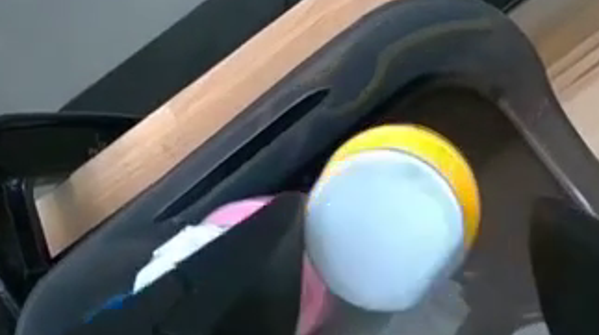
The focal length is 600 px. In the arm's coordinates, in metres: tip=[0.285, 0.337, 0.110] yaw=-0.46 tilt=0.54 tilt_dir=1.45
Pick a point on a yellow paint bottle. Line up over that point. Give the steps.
Yellow paint bottle: at (390, 215)
Where the gripper would land: (419, 233)
Offset right in the image: about -0.003 m
Offset up in the image: about 0.003 m
Image right, in the arm's axes = (cos(yaw), sin(yaw)) = (cos(-0.46), sin(-0.46)) = (0.896, -0.444)
Image up, in the arm's axes = (-sin(yaw), cos(yaw)) = (0.444, 0.896)
Move = offset right * image right + offset up * image up = -0.003 * (0.896, -0.444) + 0.003 * (0.444, 0.896) = (-0.001, 0.004) m
Goal = tip + move = (0.285, 0.337) + (-0.001, 0.004) = (0.284, 0.341) m
Length of the move = sqrt((-0.001)^2 + 0.004^2) = 0.004 m
Lined up before the move (within 0.02 m)? 0.004 < 0.02, so yes
